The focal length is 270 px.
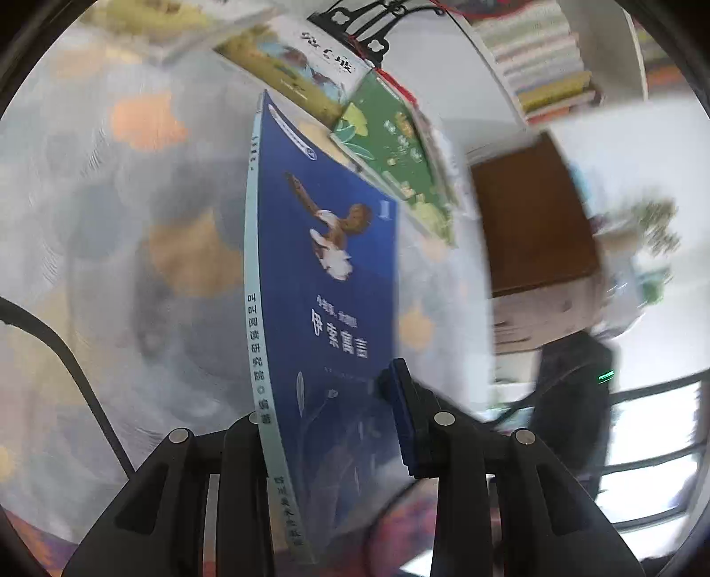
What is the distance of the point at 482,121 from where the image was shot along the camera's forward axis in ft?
1.563

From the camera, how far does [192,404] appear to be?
0.344 ft

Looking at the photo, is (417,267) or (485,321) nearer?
(417,267)

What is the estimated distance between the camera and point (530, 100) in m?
0.411

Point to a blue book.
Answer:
[328,319]

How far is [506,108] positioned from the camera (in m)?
0.424

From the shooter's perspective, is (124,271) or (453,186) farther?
(453,186)

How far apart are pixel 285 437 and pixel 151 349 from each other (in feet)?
0.253

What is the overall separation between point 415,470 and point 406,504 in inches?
7.63

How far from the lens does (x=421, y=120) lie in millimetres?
326

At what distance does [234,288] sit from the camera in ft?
0.434

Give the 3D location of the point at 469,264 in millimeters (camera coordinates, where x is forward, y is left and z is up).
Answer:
(385, -178, 48)

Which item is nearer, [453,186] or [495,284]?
[453,186]

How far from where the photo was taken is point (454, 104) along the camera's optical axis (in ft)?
1.476

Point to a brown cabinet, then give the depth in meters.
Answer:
(532, 222), 0.463 meters

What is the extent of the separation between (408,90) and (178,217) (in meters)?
0.493

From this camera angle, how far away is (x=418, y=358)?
0.236 metres

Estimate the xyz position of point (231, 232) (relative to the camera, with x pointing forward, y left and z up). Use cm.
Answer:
(13.5, 6.6, 3.4)

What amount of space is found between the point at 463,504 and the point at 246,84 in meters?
0.256
